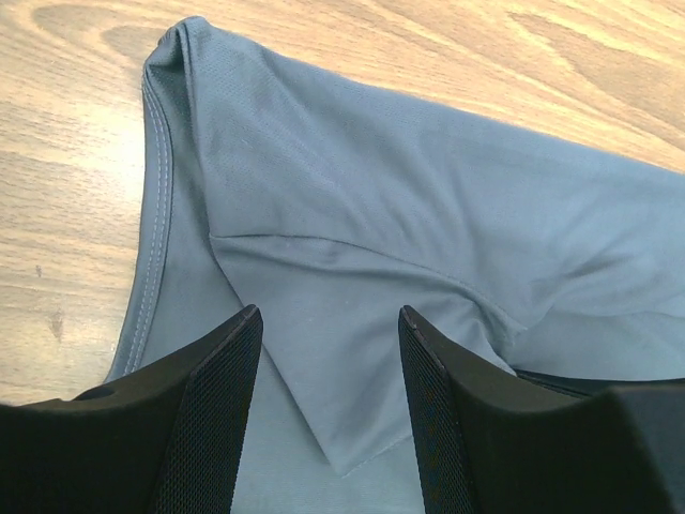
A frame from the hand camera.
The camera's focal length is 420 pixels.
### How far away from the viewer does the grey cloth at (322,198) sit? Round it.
21 cm

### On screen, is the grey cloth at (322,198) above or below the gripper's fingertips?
above

